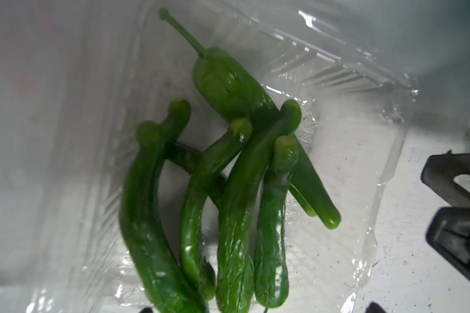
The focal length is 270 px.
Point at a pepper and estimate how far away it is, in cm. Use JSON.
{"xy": [239, 201], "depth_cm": 11.9}
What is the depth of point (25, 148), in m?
0.12
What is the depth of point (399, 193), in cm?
20.7
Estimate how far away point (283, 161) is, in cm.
11.7
